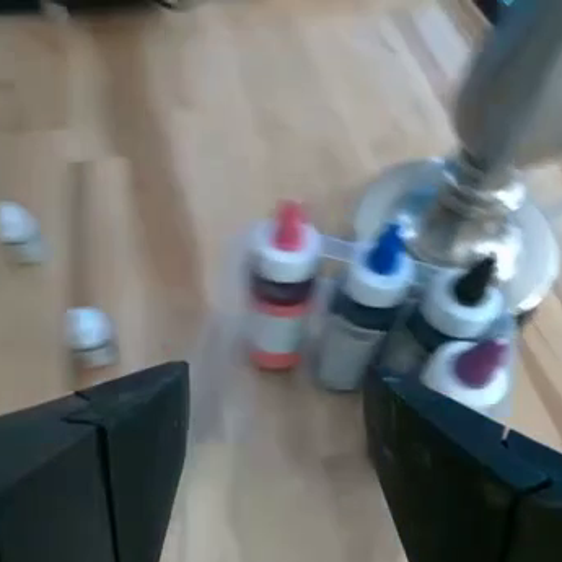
Would a gripper moving from the blue nozzle at [383, 258] to the red nozzle at [290, 214] need to go leftward in the frame?
yes
Suppose the blue nozzle at [383, 258] and the red nozzle at [290, 214] switched positions. On which side of the blue nozzle at [383, 258] would the red nozzle at [290, 214] then be, left or right?
right
